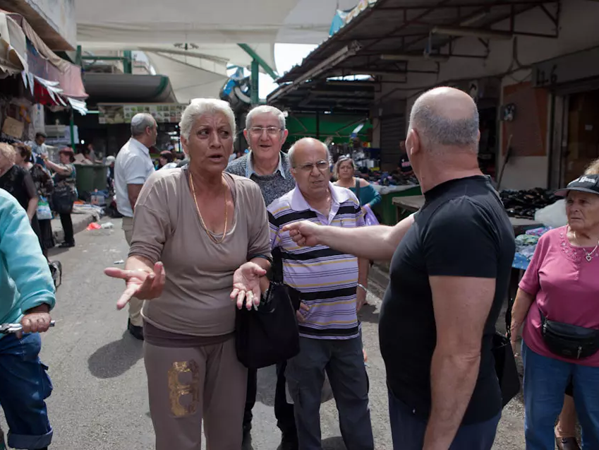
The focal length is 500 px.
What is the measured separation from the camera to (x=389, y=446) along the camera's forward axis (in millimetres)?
3219

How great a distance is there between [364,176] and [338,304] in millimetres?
9212

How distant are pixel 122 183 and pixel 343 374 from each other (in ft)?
10.9

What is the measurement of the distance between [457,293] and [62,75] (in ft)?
35.7

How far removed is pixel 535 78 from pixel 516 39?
879mm

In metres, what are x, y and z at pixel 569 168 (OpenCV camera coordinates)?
(4.13, -0.86, 7.49)

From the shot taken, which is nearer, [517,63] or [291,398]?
[291,398]

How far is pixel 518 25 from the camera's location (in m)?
7.84

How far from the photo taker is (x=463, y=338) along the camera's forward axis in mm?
1473

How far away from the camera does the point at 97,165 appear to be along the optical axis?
1673 cm

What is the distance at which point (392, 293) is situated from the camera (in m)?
1.75

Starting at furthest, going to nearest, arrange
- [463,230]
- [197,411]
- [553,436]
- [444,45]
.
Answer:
1. [444,45]
2. [553,436]
3. [197,411]
4. [463,230]

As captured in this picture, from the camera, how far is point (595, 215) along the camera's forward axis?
2574 mm

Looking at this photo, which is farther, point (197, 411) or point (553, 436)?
point (553, 436)

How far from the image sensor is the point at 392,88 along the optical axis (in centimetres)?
1269

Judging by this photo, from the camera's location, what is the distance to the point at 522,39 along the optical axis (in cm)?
786

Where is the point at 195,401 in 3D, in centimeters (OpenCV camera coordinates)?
(-46, 78, 221)

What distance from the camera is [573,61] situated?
22.1 feet

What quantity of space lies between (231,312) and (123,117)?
68.3 ft

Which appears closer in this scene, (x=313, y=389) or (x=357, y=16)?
(x=313, y=389)

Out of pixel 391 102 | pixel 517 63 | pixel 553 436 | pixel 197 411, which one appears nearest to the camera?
pixel 197 411

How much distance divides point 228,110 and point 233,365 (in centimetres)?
119

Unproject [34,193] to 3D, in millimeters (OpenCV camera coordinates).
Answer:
(-3428, -403, 6501)
